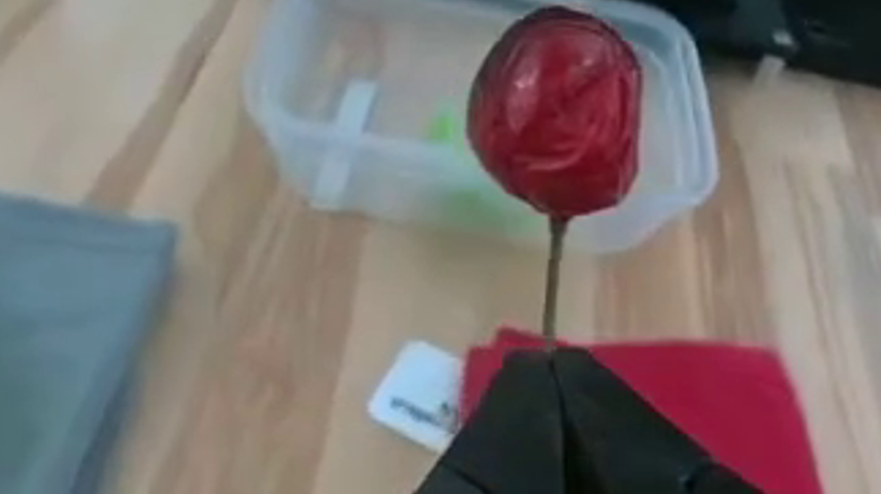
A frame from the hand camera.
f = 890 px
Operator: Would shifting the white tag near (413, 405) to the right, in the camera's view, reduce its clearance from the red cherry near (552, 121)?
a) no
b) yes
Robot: b
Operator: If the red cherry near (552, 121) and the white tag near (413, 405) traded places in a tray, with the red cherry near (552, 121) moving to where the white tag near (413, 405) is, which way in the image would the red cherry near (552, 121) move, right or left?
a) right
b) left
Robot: b
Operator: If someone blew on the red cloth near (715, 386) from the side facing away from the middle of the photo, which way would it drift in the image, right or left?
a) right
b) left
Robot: b
